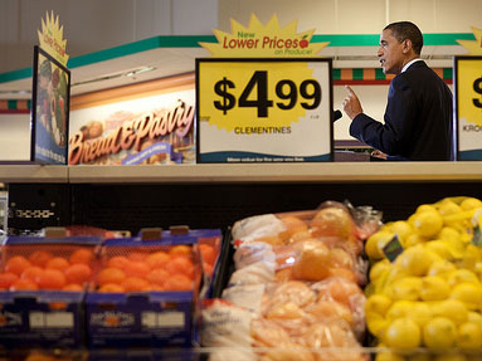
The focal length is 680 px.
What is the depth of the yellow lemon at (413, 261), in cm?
170.2
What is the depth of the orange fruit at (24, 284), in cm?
158.9
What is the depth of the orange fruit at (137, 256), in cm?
177.4
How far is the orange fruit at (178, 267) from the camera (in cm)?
169.1
